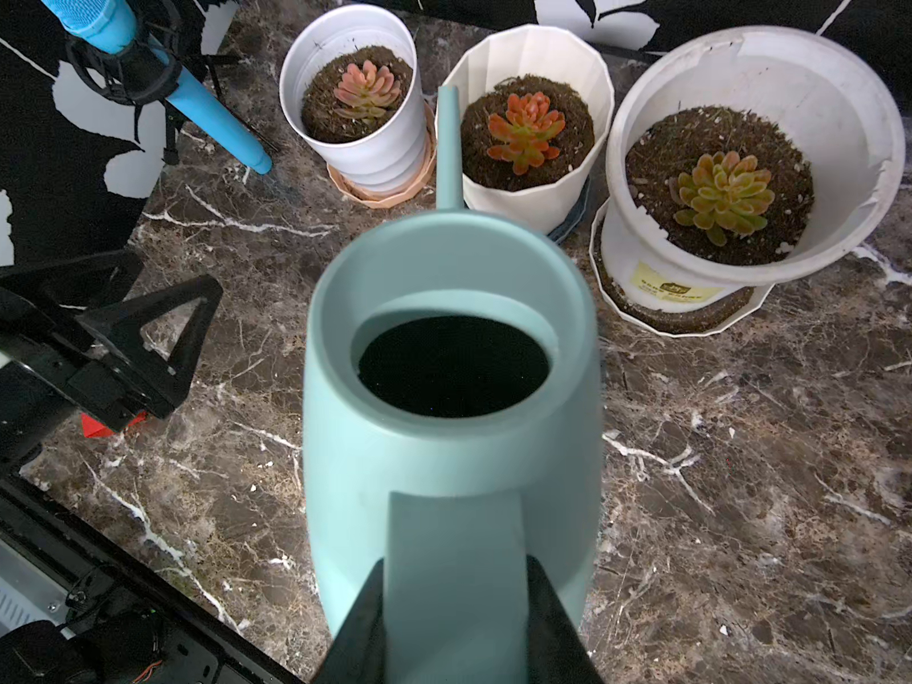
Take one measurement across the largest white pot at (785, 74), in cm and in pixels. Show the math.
Actual size: about 16.7 cm
Opposite edges: (706, 35), (779, 281)
Size in pixels = sqrt((779 - 706)^2 + (281 - 35)^2) = 257 px
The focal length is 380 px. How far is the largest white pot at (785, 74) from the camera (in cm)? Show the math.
Depth = focal length * actual size / size in pixels = 380 * 16.7 / 257 = 24.7 cm
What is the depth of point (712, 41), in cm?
26.2
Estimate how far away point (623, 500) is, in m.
0.358
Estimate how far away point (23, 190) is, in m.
0.445
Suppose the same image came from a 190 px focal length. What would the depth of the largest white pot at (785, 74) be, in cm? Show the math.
Depth = focal length * actual size / size in pixels = 190 * 16.7 / 257 = 12.3 cm
